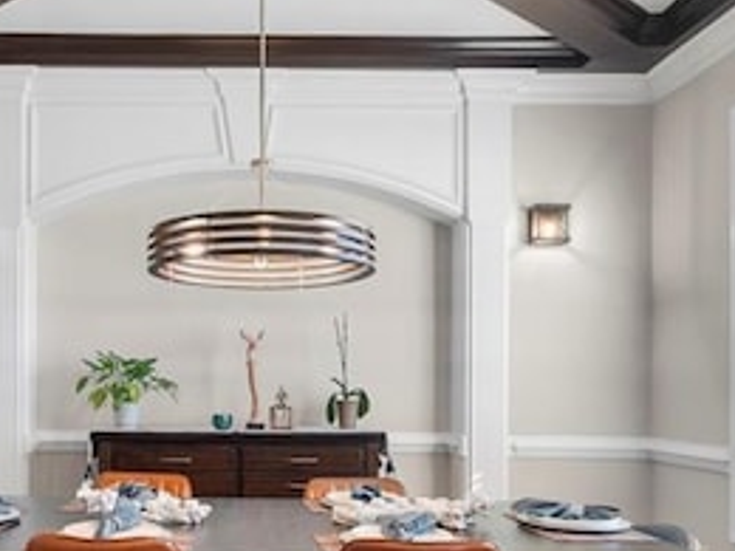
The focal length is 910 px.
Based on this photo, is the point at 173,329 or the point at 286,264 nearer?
the point at 286,264

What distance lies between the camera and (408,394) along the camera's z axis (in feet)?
16.9

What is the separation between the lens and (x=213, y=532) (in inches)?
106

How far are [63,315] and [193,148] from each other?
119 cm

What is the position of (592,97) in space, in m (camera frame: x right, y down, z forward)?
(1.21, -0.97, 5.12)

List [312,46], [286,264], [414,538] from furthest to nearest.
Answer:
1. [312,46]
2. [286,264]
3. [414,538]

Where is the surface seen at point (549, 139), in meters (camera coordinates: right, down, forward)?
(0.99, -0.75, 5.12)

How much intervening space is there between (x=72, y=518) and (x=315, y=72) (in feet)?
9.35

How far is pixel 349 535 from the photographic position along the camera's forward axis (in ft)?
8.56

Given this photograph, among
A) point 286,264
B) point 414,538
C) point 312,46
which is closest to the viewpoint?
point 414,538

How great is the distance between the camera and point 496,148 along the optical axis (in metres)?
5.03

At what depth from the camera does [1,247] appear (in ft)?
15.5

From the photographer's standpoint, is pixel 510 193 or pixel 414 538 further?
pixel 510 193

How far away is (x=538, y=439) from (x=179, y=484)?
223 centimetres

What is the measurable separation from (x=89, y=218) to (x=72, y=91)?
71cm

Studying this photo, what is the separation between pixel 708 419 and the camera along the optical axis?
4.49 m

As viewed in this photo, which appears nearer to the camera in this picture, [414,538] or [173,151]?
[414,538]

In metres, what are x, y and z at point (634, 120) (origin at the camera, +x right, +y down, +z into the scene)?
(1.45, -0.85, 5.15)

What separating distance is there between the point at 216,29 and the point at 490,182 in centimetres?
167

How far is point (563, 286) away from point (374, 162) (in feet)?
4.06

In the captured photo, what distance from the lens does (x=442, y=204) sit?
5.02 metres

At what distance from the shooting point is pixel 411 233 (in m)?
5.23

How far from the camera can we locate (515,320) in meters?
5.07
